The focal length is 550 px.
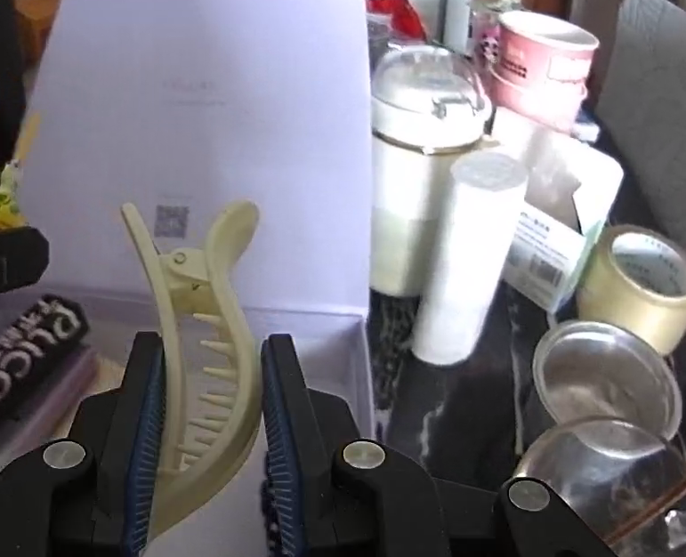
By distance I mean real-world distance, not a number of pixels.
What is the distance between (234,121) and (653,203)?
513 mm

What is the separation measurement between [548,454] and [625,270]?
275mm

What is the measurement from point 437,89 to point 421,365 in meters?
0.171

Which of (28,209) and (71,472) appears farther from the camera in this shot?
(28,209)

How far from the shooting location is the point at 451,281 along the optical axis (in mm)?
316

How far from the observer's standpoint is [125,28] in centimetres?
32.1

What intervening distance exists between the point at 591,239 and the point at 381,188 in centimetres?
16.7

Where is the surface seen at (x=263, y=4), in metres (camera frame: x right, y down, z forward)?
(-0.047, -0.182, 0.332)

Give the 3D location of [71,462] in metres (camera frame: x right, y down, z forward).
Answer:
(-0.037, 0.028, 0.069)

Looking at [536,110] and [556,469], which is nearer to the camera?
[556,469]

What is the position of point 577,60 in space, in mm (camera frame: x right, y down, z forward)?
(188, -155, 370)

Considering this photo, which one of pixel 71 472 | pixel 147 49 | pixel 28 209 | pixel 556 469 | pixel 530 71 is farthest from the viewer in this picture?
pixel 530 71

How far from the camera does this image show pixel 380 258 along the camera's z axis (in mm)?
369

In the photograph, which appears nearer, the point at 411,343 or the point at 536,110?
the point at 411,343

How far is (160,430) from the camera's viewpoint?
0.096 meters

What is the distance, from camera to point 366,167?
0.312 m

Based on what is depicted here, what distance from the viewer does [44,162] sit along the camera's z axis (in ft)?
0.965

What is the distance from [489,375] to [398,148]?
0.158 metres

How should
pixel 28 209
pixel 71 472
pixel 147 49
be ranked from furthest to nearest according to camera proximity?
pixel 147 49 → pixel 28 209 → pixel 71 472

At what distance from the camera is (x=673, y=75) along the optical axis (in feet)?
1.938

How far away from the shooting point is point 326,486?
7.4cm

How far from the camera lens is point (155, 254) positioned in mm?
124

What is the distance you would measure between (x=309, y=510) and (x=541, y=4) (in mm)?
3938
